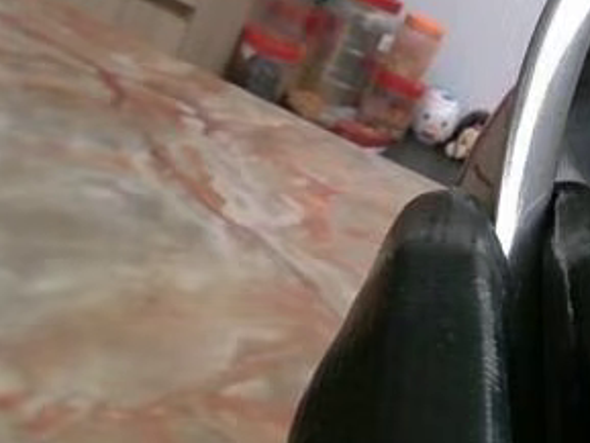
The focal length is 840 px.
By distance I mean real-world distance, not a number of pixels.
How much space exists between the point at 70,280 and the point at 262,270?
0.445ft

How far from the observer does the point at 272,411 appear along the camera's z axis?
0.436 m

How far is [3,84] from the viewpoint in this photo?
2.238ft

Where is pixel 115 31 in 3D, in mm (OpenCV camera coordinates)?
(-191, -205, 927)

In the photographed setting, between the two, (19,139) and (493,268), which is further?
(19,139)

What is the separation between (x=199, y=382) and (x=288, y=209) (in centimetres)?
26.1

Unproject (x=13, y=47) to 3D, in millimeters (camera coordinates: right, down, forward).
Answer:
(-240, -151, 761)

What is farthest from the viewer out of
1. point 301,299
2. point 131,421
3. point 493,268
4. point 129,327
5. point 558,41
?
point 301,299

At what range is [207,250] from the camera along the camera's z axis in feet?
1.858

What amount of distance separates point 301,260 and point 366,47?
2.917ft

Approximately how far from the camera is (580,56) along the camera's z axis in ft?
0.310

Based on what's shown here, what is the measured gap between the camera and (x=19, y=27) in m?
0.817

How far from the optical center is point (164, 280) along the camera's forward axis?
1.681 feet

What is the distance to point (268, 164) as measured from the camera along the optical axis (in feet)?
2.462

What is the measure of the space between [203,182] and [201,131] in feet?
0.368

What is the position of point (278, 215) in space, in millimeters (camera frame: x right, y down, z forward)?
(-11, -5, 657)

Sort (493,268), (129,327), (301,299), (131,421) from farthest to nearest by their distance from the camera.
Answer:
1. (301,299)
2. (129,327)
3. (131,421)
4. (493,268)

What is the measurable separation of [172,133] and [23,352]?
34.4 cm

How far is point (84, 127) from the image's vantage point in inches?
26.18

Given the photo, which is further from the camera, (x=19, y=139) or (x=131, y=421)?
(x=19, y=139)

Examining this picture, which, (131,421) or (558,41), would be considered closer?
(558,41)

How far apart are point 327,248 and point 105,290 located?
0.204m

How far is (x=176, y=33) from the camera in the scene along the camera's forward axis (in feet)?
4.033
